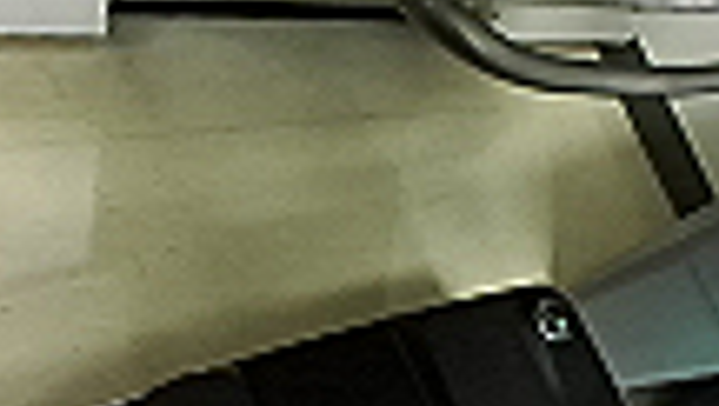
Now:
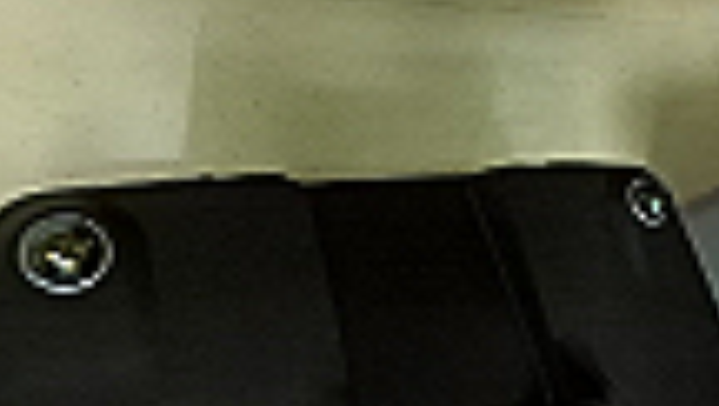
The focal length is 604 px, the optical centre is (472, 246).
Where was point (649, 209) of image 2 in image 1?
[555, 328]
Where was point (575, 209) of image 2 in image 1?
[492, 342]
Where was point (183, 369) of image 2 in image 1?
out of view
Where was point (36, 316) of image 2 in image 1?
out of view
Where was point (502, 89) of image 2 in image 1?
[410, 193]
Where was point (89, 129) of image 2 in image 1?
[4, 311]
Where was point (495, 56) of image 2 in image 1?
[401, 161]
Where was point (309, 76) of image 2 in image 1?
[223, 214]
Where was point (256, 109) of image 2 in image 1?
[174, 257]
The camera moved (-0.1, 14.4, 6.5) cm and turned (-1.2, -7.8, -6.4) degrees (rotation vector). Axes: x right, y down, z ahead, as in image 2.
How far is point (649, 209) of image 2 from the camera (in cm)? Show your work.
Match in image 1: (555, 328)
Lens distortion: small
Without the rotation = (555, 328) rotated by (1.2, 7.8, 6.4) degrees = (631, 331)
Parallax in y = 331 - 209 = 122 px
Pixels from centre = 331 - 246 = 85 px
Depth = (focal length * move down - pixels from centre * move ahead) / parallax = (604 * 14.4 - 85 * 6.5) / 122 = (8697.6 - 552.5) / 122 = 8145.1 / 122 = 66.8 cm
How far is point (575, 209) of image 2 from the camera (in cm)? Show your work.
Match in image 1: (492, 342)
Lens distortion: small
Without the rotation = (492, 342) rotated by (1.2, 7.8, 6.4) degrees = (565, 336)
Parallax in y = 336 - 209 = 127 px
Pixels from centre = 336 - 246 = 90 px
Depth = (focal length * move down - pixels from centre * move ahead) / parallax = (604 * 14.4 - 90 * 6.5) / 127 = (8697.6 - 585) / 127 = 8112.6 / 127 = 63.9 cm
